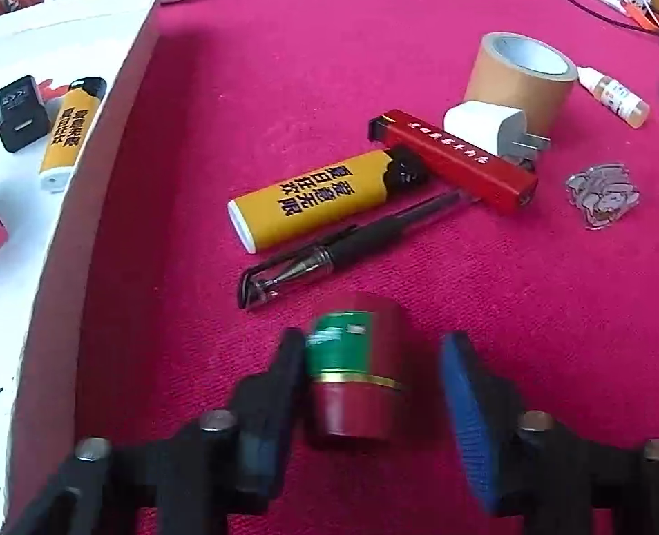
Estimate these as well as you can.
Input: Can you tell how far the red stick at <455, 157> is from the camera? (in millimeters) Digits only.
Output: 161
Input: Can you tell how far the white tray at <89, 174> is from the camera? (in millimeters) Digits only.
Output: 133
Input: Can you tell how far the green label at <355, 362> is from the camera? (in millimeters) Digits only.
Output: 99
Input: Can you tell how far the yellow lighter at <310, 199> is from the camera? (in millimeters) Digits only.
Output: 153
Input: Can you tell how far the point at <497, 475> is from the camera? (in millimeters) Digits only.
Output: 61
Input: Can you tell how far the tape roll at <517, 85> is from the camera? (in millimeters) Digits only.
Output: 164
